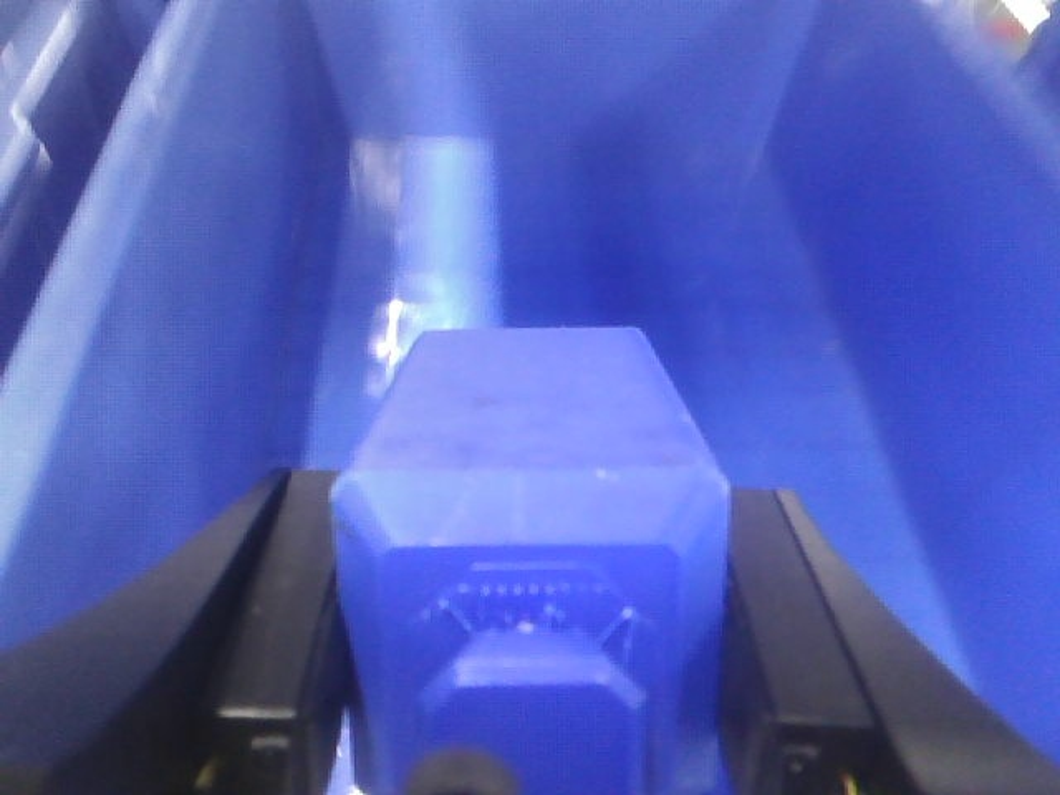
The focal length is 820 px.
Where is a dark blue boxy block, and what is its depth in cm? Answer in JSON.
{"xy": [532, 497], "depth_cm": 8.3}
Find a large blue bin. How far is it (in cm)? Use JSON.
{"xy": [800, 189], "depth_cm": 50.9}
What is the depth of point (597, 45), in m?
0.513
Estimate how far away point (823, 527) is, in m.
0.384
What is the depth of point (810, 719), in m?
0.071
